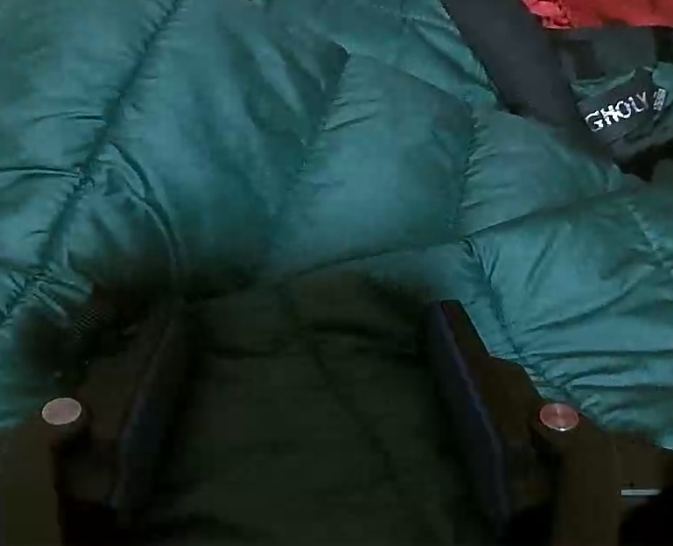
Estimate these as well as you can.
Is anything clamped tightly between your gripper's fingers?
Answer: No, the fingers are wide open.
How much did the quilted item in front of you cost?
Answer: Can't tell from the photo.
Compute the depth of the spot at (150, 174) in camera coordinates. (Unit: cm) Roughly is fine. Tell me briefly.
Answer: From the lens, the spot at (150, 174) is about 11 cm away.
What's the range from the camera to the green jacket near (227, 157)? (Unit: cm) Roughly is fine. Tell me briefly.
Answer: The distance between the lens and the green jacket near (227, 157) is 12 cm.
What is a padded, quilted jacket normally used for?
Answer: It is worn to keep a person warm in cold weather.
